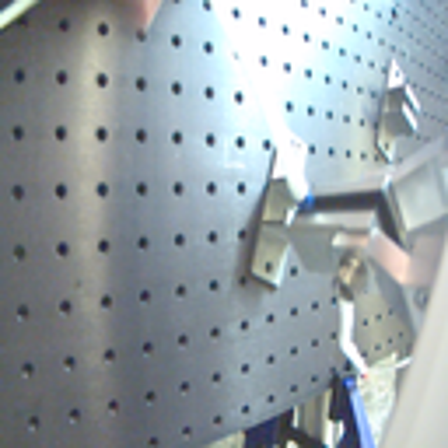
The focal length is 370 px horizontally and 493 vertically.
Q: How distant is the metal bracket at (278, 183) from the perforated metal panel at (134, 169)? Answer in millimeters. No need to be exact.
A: Around 104 millimeters.
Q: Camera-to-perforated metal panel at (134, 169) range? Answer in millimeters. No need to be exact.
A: 215 millimeters, roughly.
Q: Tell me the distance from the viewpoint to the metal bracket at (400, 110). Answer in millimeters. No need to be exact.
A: I'd estimate 341 millimeters.
